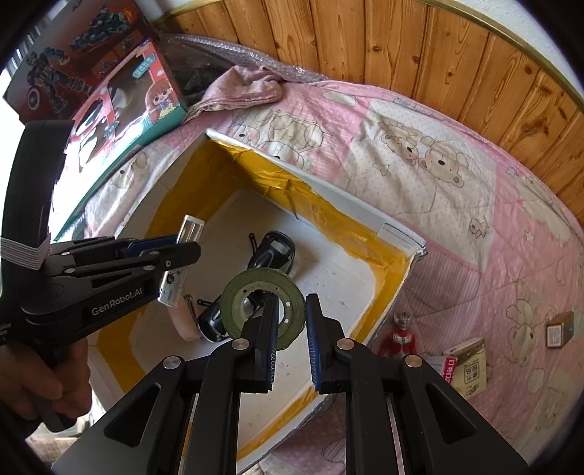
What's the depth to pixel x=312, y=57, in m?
0.318 m.

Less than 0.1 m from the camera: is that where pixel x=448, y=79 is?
No.

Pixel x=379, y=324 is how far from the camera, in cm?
11.7 cm.

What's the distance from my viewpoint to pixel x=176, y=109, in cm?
30.9 cm.

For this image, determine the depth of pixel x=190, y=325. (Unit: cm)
23.1 cm.

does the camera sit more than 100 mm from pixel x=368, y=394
No.

